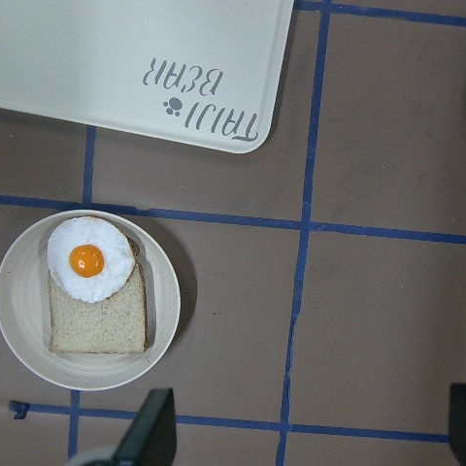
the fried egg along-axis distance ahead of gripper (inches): 12.6
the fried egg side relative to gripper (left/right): left
